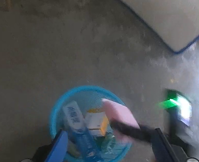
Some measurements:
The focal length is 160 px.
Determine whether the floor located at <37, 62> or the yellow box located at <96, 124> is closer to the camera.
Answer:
It's the yellow box.
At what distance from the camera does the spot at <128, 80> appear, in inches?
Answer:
It's 32.9 inches away.
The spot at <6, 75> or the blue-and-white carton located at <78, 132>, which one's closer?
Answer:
Closer: the blue-and-white carton located at <78, 132>
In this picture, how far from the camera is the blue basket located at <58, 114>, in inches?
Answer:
Depth: 17.2 inches.
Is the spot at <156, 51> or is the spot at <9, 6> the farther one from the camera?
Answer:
I think the spot at <156, 51>.
